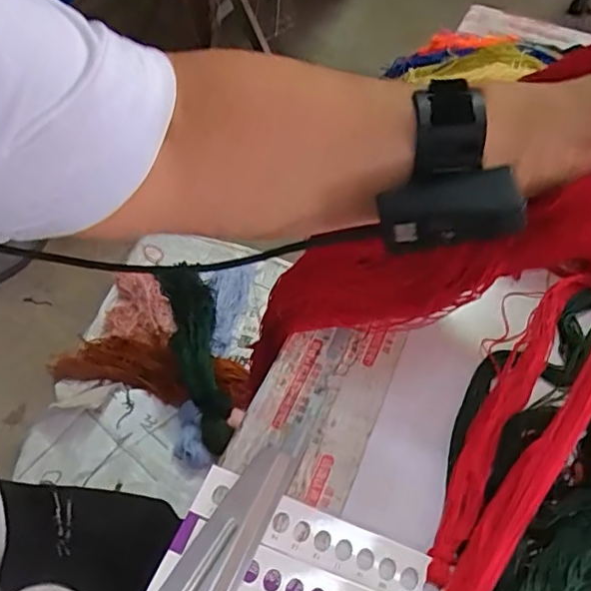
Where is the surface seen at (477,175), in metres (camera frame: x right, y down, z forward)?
(0.093, -0.061, 0.292)

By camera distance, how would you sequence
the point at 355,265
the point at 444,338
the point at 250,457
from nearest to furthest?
the point at 250,457 < the point at 355,265 < the point at 444,338

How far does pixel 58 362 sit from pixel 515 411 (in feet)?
3.099

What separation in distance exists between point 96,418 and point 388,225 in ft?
2.922

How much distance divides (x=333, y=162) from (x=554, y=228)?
12.8 centimetres

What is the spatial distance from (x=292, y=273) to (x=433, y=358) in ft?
0.433

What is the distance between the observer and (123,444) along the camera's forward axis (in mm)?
1017

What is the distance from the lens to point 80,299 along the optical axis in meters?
1.182

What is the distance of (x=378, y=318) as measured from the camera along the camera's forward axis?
1.309 feet

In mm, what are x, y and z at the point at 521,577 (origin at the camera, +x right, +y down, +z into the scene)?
(128, 160, 321)

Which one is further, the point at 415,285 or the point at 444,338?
the point at 444,338

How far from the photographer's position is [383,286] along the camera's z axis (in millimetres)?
393

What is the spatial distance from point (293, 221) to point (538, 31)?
674 mm

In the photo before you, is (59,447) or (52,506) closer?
(52,506)

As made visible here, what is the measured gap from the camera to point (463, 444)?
378 millimetres

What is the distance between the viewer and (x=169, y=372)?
1051mm

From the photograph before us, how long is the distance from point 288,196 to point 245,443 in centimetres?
16.5

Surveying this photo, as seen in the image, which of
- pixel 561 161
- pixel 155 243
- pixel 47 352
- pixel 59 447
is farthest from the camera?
pixel 155 243

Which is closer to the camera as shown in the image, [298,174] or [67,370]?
[298,174]

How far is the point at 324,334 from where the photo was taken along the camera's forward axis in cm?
43.5

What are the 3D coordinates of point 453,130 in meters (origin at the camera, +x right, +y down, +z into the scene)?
(0.083, -0.086, 0.301)

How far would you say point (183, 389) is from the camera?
1027 millimetres

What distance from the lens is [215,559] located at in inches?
12.72
